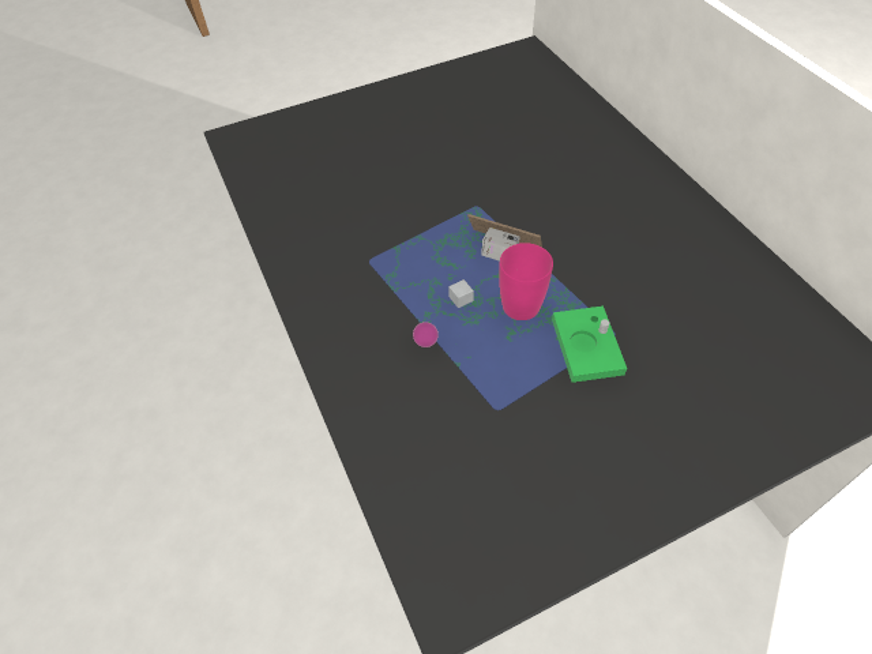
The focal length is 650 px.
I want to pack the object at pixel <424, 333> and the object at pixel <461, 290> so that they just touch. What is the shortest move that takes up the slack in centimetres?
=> 7.1
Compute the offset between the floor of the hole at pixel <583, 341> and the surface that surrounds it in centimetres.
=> 0.9
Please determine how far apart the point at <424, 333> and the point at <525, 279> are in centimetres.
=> 21.6
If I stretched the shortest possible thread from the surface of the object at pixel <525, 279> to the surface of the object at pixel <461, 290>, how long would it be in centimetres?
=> 4.8
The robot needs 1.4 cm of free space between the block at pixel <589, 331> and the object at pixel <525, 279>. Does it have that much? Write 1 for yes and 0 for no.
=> 1
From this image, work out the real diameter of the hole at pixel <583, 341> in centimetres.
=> 4.5
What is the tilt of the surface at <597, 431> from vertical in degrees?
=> 90
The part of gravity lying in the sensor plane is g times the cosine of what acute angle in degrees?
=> 53
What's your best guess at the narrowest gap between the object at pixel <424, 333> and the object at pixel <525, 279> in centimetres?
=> 12.6
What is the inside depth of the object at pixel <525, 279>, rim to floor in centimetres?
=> 10.7
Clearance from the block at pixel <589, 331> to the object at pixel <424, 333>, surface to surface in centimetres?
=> 20.4
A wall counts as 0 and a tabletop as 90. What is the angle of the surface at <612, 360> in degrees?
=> 90
